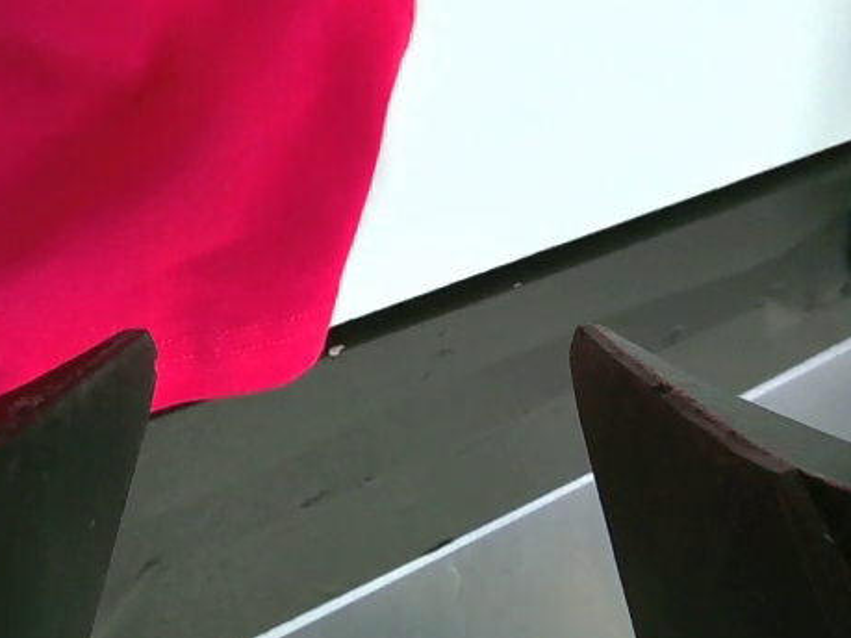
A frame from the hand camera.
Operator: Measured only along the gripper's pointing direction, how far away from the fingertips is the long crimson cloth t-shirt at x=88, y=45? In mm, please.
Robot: About 63 mm
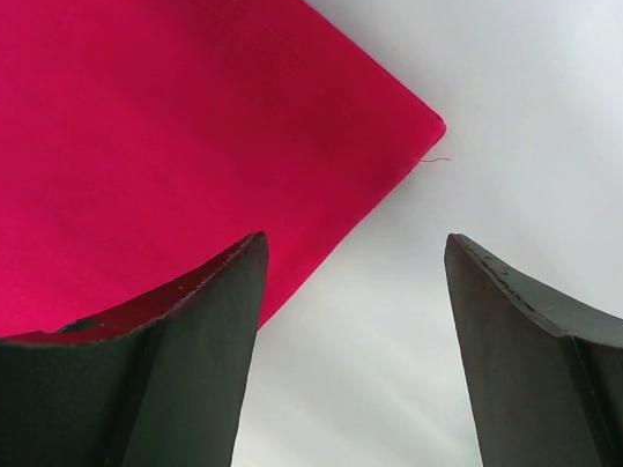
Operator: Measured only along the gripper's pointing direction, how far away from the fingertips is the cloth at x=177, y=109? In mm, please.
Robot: About 44 mm
